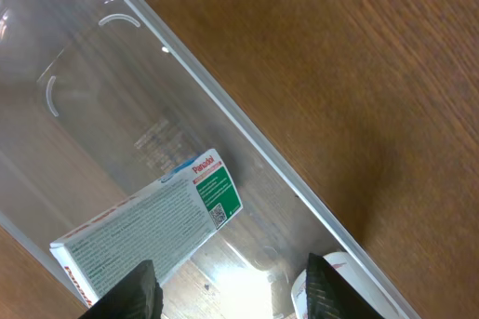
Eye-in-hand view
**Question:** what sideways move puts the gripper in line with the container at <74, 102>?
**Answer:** My estimate is 4.6 in left.

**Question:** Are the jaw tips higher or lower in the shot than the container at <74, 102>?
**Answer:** In the shot, the jaw tips appear lower than the container at <74, 102>.

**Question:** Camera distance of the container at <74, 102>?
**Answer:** Close to 9.6 in.

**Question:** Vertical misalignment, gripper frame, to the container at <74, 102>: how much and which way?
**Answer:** Roughly 0.7 in up.

